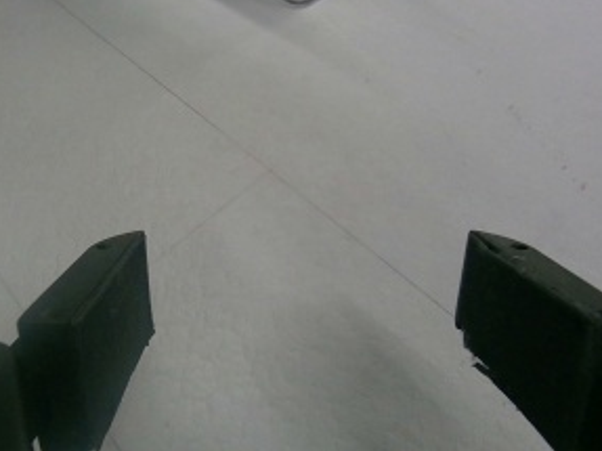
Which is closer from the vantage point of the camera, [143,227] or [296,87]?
[143,227]

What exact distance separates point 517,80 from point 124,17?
176 mm

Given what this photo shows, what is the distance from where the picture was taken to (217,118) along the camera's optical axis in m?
0.177

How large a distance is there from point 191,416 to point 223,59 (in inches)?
5.67

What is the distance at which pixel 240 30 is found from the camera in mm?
206

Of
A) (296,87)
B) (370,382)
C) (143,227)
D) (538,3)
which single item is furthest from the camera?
(538,3)

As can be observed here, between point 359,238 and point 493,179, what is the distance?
5.5 cm

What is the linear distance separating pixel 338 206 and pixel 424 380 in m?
0.061

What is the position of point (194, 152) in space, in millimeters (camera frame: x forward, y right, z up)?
(168, -40, 27)

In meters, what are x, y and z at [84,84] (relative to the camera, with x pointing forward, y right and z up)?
(0.185, -0.091, 0.059)

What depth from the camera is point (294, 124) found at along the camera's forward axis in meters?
0.176

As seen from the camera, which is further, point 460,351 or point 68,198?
point 68,198

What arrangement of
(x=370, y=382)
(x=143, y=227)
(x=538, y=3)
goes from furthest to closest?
(x=538, y=3)
(x=143, y=227)
(x=370, y=382)

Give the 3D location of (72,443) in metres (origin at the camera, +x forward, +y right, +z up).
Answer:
(0.067, -0.036, -0.034)

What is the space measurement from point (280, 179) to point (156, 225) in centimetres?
4.6

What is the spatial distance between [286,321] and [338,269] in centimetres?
2.4

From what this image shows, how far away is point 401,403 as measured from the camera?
12.5 centimetres

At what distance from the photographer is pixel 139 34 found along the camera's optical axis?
0.203 meters

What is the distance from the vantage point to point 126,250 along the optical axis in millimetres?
86

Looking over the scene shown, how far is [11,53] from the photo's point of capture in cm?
19.5

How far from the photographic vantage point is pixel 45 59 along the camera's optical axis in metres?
0.193

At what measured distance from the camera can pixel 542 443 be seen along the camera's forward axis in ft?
0.402

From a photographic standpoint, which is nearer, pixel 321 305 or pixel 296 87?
pixel 321 305
